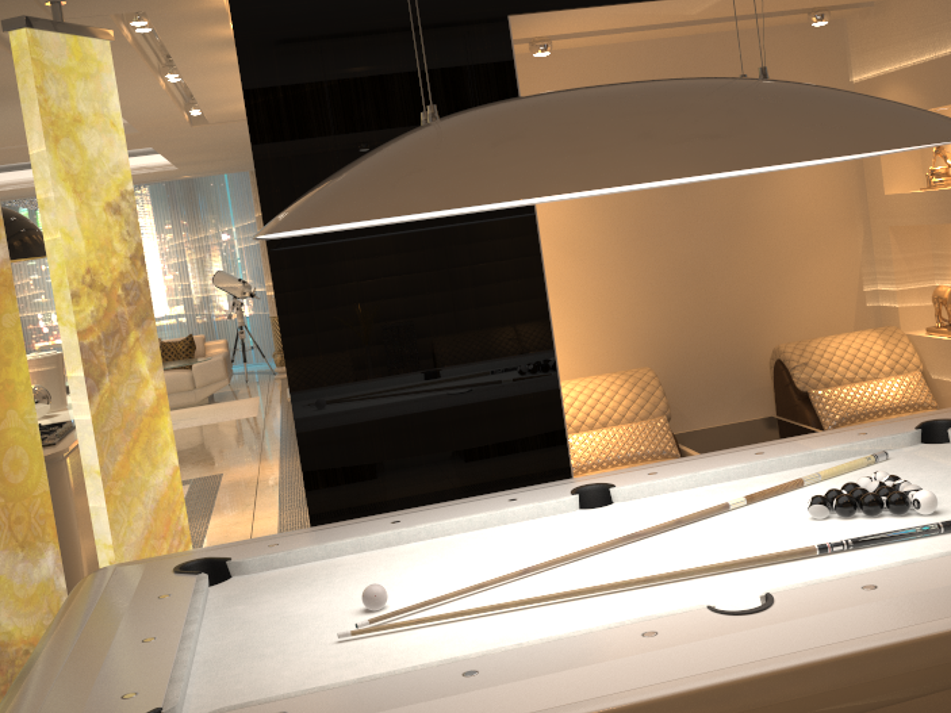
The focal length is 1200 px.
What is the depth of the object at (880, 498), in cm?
284.7
